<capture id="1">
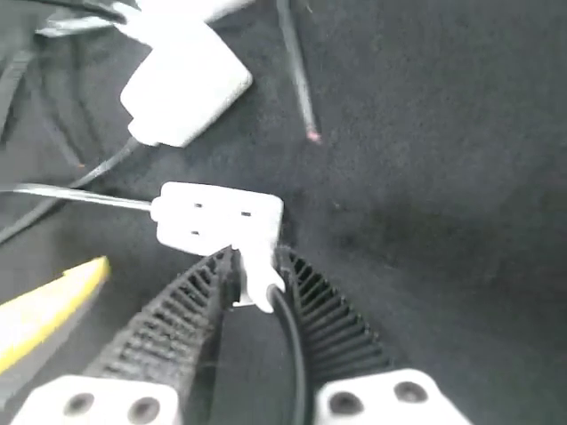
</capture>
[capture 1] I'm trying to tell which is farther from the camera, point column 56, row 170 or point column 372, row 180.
point column 56, row 170
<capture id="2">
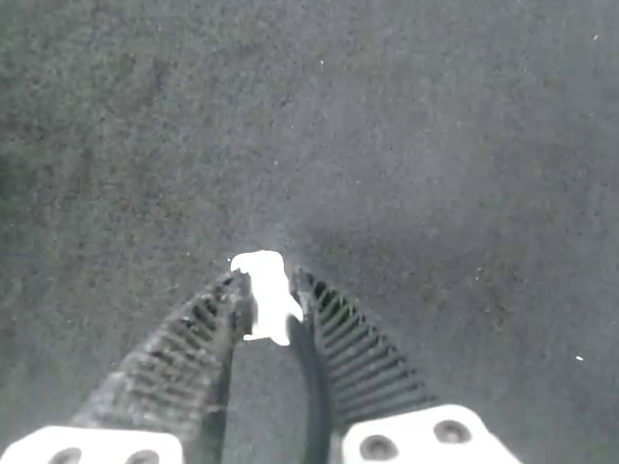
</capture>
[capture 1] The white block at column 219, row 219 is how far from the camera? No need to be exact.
~6 inches
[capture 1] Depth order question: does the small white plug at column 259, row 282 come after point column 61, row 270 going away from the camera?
no
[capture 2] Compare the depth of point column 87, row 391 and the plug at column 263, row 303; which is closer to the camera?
the plug at column 263, row 303
